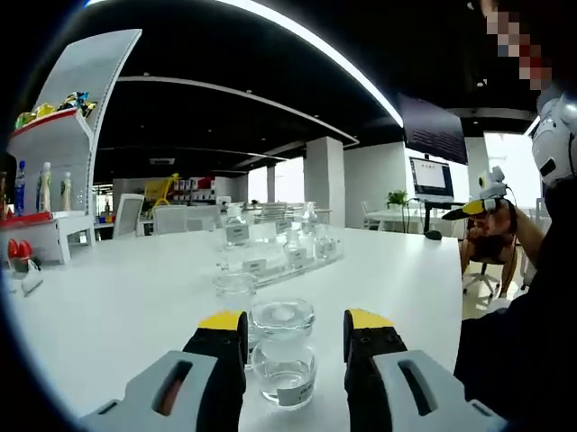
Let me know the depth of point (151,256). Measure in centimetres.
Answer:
roughly 49.1 cm
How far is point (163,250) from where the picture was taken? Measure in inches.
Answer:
roughly 22.5 in
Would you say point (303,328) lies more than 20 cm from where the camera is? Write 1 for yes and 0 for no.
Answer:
0
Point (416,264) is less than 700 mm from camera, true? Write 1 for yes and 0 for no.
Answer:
1
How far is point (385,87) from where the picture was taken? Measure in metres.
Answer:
roughly 2.430 m
